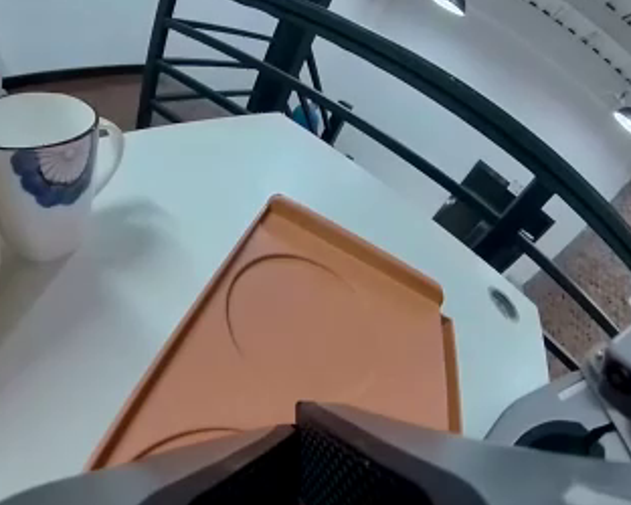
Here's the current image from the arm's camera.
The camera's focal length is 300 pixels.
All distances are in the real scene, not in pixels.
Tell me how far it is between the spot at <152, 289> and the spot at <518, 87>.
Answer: 484 cm
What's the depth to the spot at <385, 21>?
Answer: 365 cm
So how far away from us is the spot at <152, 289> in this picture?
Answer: 20 cm
